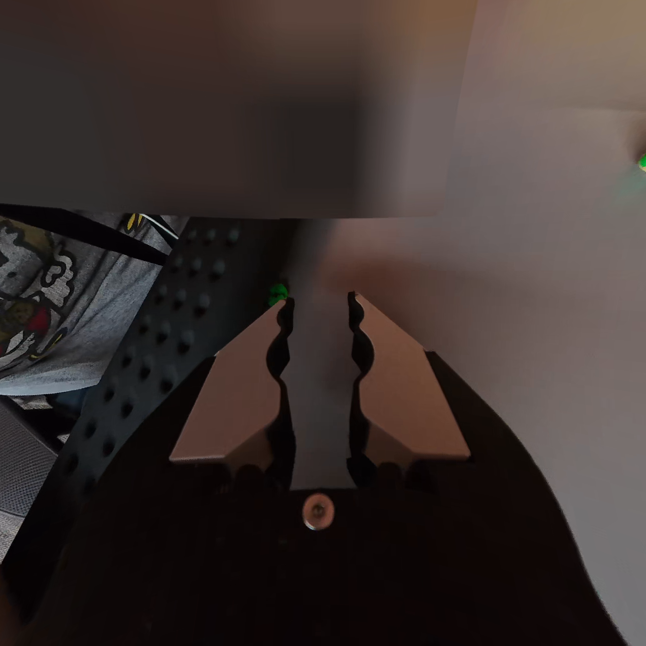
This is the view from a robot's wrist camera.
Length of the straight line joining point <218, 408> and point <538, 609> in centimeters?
7.2 cm
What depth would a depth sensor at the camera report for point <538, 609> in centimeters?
4.0 cm
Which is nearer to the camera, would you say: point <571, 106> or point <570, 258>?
point <570, 258>
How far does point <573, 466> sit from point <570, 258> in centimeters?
10.9 cm
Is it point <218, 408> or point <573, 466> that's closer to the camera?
point <218, 408>
